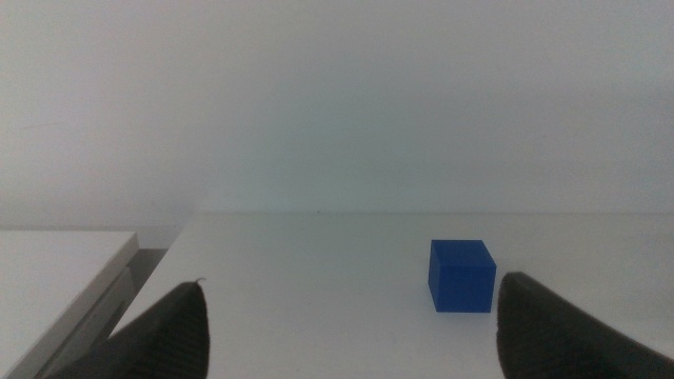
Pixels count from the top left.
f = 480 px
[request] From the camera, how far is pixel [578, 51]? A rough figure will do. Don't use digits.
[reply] Five hundred seventy-six millimetres
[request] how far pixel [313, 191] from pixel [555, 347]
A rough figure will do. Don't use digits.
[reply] Five hundred fifty-nine millimetres
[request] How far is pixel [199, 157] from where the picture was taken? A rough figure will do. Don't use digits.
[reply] Six hundred twenty-seven millimetres
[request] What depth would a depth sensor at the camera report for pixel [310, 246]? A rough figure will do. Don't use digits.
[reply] Five hundred seventy millimetres
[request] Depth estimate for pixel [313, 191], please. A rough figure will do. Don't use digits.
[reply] Six hundred forty-four millimetres
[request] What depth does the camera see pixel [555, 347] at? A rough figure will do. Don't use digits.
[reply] Ninety-one millimetres
